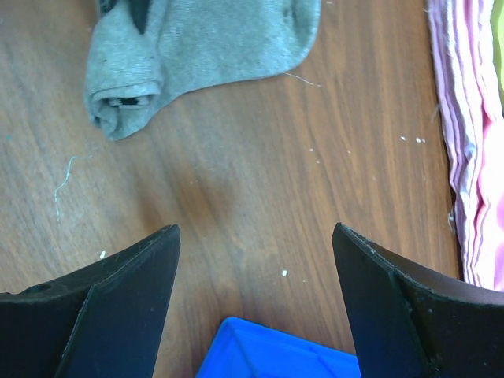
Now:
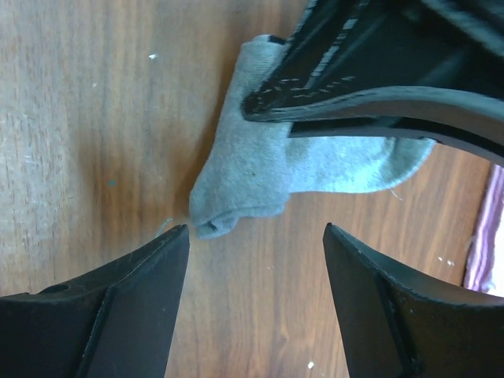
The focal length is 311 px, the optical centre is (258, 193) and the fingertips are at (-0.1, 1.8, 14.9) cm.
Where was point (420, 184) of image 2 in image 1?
[337, 65]
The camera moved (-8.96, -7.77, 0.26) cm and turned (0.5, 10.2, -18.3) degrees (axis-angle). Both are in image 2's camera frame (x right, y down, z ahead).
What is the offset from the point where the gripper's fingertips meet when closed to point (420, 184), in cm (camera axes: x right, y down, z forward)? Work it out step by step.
Match in image 1: (337, 65)
Lens distortion: small
Corrected for the turn = (337, 65) rotated by (-0.5, -10.2, 18.3) degrees = (315, 94)
Disparity in x = 315 − 420 = -105 px
Pixels from centre = 315 − 258 = 57 px
Depth = (focal length × move right − pixels from centre × move ahead) ÷ disparity = (311 × (-8.96) − 57 × 0.26) ÷ (-105) = (-2786.56 − 14.82) ÷ (-105) = -2801.38 ÷ (-105) = 26.7 cm
Right of the camera = (x − centre x) × depth ÷ focal length = (420 − 258) × 26.7 ÷ 311 = 13.9 cm
Down from the camera = (y − centre y) × depth ÷ focal length = (184 − 193) × 26.7 ÷ 311 = -0.8 cm
Offset = (right, down, depth) − fingertips = (13.9, -0.8, 26.7) − (-0.1, 1.8, 14.9) = (14.0, -2.6, 11.8) cm
Between the fingers? no
